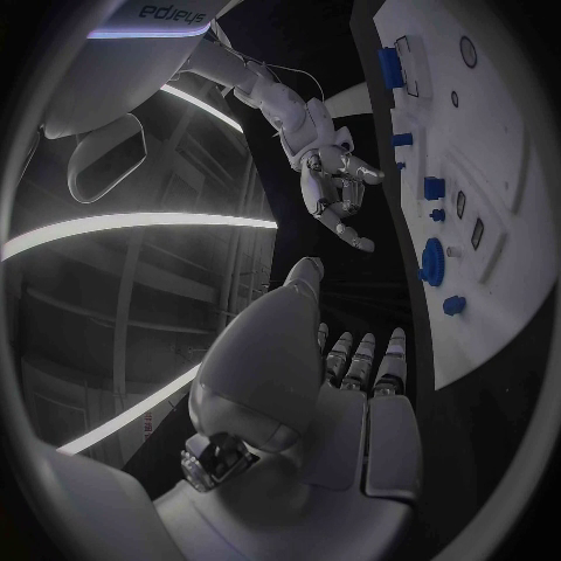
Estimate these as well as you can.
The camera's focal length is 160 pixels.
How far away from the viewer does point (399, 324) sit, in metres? 0.769 metres.
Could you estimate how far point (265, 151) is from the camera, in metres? 1.264 metres.
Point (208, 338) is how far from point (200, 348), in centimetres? 18.3 centimetres.
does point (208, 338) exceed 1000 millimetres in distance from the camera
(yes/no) Yes.
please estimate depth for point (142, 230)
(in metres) 1.320 metres.
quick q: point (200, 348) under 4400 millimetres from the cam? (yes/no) Yes.
